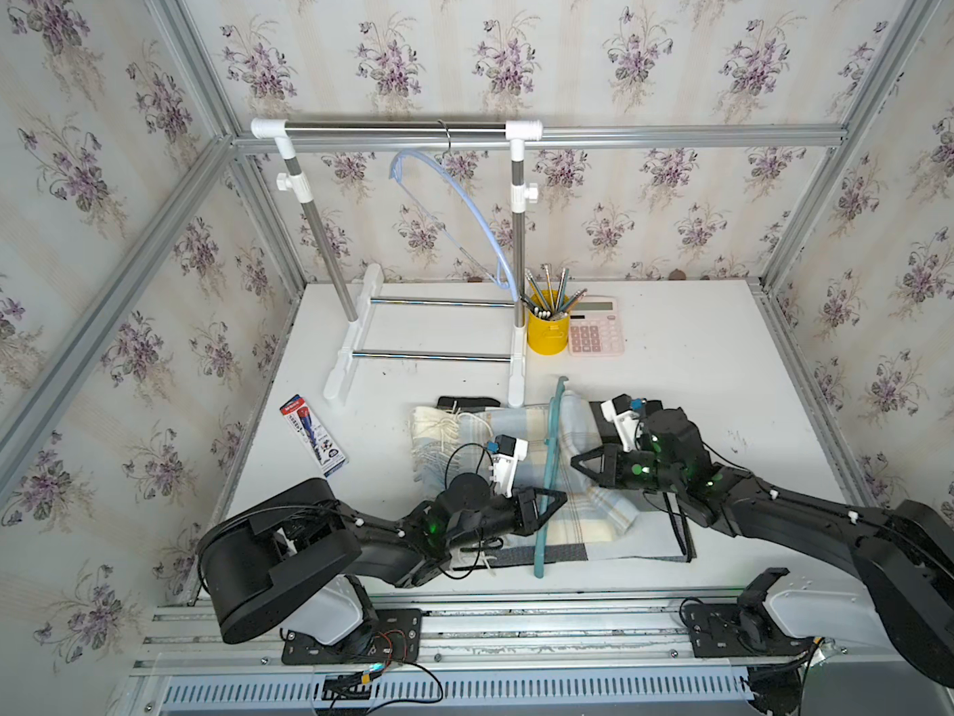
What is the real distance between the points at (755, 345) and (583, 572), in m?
0.64
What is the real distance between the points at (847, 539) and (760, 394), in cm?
60.3
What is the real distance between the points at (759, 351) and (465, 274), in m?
0.72
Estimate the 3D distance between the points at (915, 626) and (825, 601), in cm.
14.4
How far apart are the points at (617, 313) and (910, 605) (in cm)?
78.3
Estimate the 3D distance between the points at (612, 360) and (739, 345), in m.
0.29
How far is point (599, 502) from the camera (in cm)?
78.4
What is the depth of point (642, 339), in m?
1.12
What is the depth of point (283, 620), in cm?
46.3
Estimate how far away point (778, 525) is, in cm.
55.7
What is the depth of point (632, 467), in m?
0.74
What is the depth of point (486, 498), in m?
0.66
